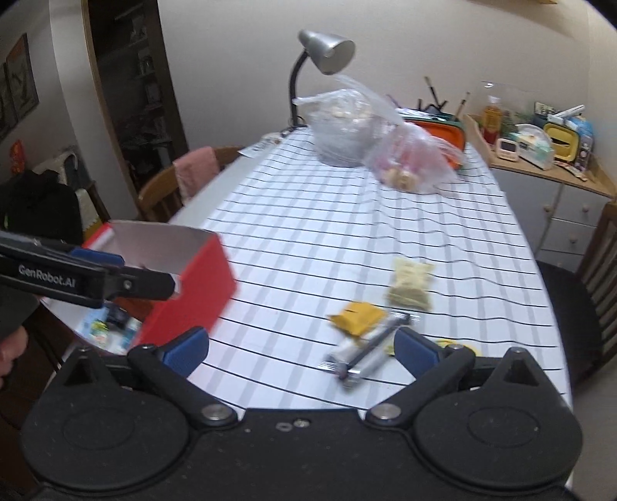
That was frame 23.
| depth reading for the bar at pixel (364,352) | 0.311m |
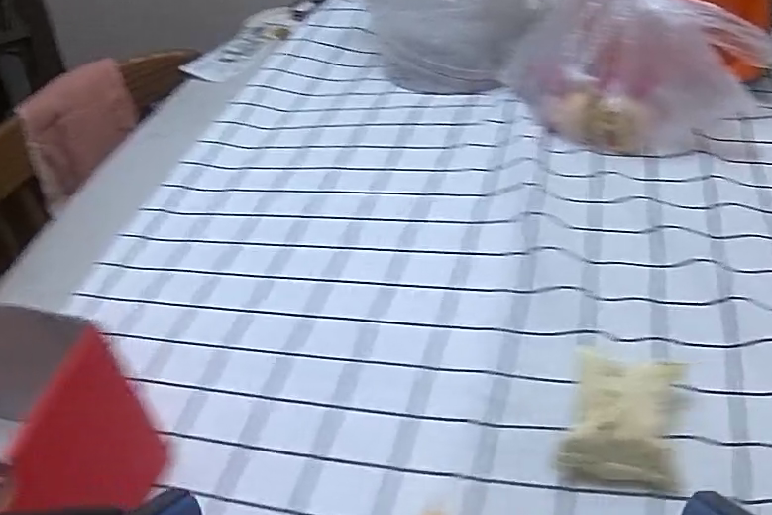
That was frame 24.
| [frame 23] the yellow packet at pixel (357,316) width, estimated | 0.056m |
